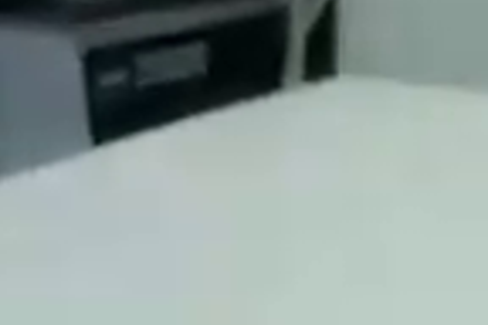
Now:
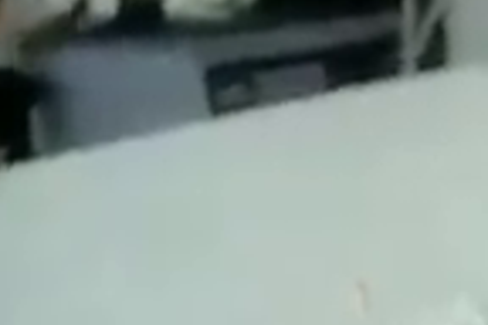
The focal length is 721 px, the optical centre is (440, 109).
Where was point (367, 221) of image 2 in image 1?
out of view
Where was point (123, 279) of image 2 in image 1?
out of view
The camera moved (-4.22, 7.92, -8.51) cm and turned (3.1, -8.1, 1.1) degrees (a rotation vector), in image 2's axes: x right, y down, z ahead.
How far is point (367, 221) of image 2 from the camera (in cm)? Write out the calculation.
Match in image 1: out of view, so can't triangulate
Depth ≈ 42.1 cm
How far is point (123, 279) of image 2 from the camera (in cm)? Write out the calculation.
Match in image 1: out of view, so can't triangulate
Depth ≈ 33.4 cm
